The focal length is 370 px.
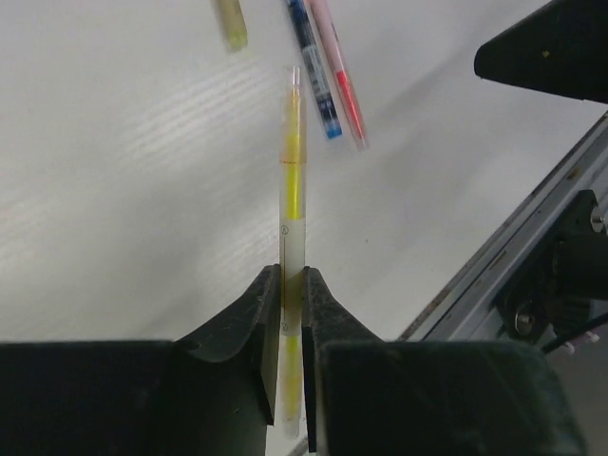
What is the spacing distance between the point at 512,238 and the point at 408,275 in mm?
158

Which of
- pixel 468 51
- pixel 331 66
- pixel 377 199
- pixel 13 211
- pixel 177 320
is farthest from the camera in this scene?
pixel 468 51

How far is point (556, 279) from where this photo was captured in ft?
1.205

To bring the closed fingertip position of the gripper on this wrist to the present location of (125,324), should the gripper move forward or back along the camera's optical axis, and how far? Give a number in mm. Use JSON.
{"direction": "forward", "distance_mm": 38}

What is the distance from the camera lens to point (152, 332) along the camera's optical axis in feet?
0.636

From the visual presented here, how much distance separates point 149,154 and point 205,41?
0.235ft

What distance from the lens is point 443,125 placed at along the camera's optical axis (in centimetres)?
30.3

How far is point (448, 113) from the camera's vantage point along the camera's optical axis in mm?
306

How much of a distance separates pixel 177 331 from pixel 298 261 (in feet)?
0.326

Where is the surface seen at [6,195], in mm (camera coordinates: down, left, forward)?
(-17, 133, 163)

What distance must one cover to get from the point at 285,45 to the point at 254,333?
203 millimetres

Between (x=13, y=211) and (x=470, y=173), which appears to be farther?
(x=470, y=173)

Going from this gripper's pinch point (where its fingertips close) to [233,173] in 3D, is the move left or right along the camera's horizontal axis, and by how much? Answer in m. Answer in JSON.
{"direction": "left", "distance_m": 0.036}

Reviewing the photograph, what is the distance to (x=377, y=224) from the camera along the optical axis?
10.60 inches

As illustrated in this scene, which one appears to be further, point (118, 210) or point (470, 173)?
point (470, 173)

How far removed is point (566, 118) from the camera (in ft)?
1.318

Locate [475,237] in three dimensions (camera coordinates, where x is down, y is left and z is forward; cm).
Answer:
(0.4, -15.0, 32.8)

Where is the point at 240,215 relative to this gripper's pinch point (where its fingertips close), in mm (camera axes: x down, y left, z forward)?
(-27, 33, 68)

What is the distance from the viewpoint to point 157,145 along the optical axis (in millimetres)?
194

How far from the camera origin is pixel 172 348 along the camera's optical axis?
35mm

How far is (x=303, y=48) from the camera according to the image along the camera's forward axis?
0.763 feet

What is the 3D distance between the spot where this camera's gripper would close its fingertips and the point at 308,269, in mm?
14

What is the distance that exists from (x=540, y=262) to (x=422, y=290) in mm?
153

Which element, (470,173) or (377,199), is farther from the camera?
(470,173)

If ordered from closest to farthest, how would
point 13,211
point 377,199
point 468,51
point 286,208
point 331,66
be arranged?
point 286,208 → point 13,211 → point 331,66 → point 377,199 → point 468,51

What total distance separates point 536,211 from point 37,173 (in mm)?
430

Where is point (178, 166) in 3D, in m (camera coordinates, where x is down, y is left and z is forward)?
(-0.036, 0.069, 0.199)
